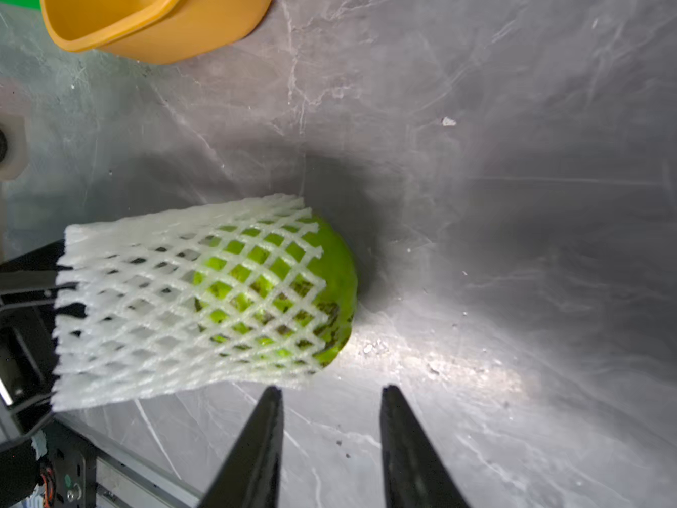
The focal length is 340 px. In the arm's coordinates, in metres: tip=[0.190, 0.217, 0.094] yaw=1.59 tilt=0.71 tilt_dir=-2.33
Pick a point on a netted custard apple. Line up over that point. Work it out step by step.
Netted custard apple: pixel (299, 284)
Where the gripper would land: (415, 320)
Error right in the image ~ -0.029 m
Error up in the image ~ 0.024 m
Image right, in the arm's axes = (cos(yaw), sin(yaw)) = (cos(1.59), sin(1.59)) = (-0.019, 1.000)
Image up, in the arm's axes = (-sin(yaw), cos(yaw)) = (-1.000, -0.019)
Move = error right * image right + error up * image up = -0.029 * (-0.019, 1.000) + 0.024 * (-1.000, -0.019) = (-0.023, -0.029) m
New position = tip + move = (0.190, 0.217) + (-0.023, -0.029) = (0.167, 0.188) m
Length of the move = sqrt((-0.023)**2 + (-0.029)**2) = 0.037 m
Lined up before moving (within 0.02 m)? 0.037 >= 0.02, so no
